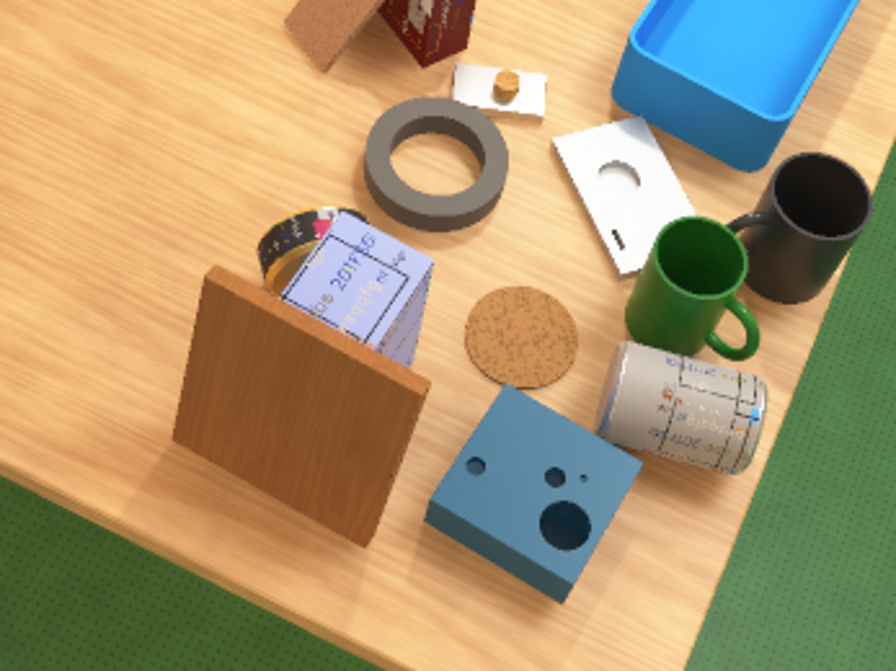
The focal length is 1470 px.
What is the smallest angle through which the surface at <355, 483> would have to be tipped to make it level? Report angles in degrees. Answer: about 72°
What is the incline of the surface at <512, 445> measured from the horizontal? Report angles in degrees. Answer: about 0°
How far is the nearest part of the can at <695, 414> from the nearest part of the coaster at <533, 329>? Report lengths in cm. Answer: about 2.8 cm
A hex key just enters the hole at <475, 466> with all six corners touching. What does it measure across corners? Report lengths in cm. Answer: about 1.4 cm
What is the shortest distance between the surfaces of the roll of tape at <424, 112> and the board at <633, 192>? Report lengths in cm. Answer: about 4.3 cm
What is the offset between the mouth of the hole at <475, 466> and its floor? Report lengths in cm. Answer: about 0.8 cm
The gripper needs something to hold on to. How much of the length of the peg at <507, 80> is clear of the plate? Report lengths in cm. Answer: about 1.3 cm
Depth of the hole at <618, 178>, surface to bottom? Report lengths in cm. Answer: about 1.0 cm
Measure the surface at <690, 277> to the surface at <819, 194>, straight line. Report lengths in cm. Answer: about 12.3 cm
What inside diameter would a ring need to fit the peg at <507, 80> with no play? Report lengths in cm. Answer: about 2.1 cm
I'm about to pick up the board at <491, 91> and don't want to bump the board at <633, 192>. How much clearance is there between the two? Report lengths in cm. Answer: about 2.4 cm
